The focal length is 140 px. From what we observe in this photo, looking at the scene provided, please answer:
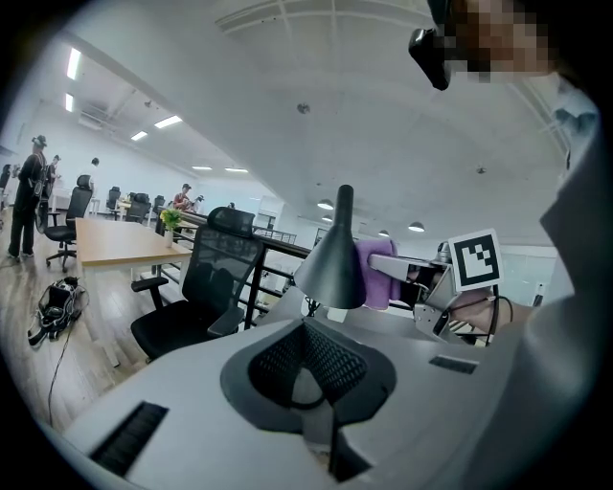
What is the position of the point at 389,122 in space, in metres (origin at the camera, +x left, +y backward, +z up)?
(-1.449, -1.850, 2.113)

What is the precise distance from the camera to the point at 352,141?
2.545 metres

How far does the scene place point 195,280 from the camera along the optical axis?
82.2cm

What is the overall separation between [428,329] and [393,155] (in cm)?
364.6

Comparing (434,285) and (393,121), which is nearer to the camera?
(434,285)

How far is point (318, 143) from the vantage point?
2819 mm

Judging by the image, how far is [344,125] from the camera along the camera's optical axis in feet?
7.260

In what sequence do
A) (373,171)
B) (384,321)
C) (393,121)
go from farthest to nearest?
(373,171) → (393,121) → (384,321)

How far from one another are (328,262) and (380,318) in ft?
2.672

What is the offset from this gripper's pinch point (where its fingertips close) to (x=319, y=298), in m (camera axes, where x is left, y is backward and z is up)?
(-0.012, -0.094, -0.026)

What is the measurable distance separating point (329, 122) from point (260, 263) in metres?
2.792

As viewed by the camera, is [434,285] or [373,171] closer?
[434,285]

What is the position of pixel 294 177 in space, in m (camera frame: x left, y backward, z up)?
(0.350, -4.254, 2.091)

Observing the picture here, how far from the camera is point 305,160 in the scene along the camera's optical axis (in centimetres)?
357.8

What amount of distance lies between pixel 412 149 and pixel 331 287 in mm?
3544

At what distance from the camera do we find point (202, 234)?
0.876 meters

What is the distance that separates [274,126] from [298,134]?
2.091 feet

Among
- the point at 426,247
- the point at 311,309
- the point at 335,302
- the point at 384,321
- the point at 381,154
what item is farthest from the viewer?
the point at 426,247

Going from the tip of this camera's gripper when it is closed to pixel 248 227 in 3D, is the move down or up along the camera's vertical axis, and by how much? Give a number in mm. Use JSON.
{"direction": "up", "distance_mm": 159}

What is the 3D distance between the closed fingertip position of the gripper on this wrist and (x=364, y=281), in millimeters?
155

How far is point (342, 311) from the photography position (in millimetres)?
634

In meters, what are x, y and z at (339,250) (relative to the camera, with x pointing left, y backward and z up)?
(-0.060, -0.251, -0.011)

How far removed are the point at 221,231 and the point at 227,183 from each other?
601.1cm

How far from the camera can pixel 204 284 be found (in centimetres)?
82.0

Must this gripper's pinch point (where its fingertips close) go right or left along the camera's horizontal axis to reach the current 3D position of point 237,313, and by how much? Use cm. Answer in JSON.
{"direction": "left", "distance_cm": 34.1}

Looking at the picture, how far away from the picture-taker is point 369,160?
2.990 m

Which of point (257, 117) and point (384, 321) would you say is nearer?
point (384, 321)
